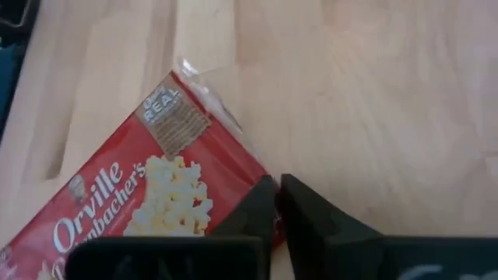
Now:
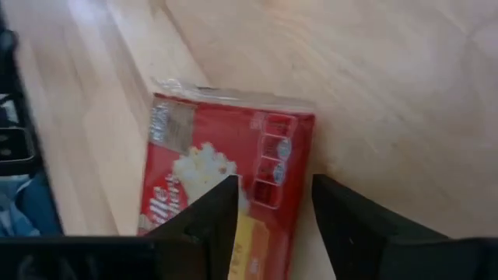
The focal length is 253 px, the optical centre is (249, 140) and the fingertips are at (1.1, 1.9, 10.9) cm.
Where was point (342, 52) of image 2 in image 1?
[372, 108]
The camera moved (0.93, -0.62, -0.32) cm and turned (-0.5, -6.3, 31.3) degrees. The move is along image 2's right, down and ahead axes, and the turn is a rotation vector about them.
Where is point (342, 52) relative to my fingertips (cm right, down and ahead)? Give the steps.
In image 1: (372, 108)
Lens distortion: small
Without the rotation = (372, 108) rotated by (0.5, 6.3, -31.3) degrees = (369, 34)
Shift in x = 369 - 342 = 27 px
Pixels from centre = 369 - 249 = 120 px
Depth = (focal length · move right - pixels from centre · move ahead) / shift = (253 · 0.93 - 120 · (-0.32)) / 27 = (235.29 - (-38.4)) / 27 = 273.69 / 27 = 10.1 cm
Right of the camera = (x - centre x) · depth / focal length = (342 - 249) · 10.1 / 253 = 3.7 cm
Down from the camera = (y - centre y) · depth / focal length = (52 - 140) · 10.1 / 253 = -3.5 cm
From the fingertips = (right, down, depth) - fingertips = (3.7, -3.5, 10.1) - (1.1, 1.9, 10.9) = (2.6, -5.4, -0.8) cm
If I closed now, would that point be between the fingertips? no
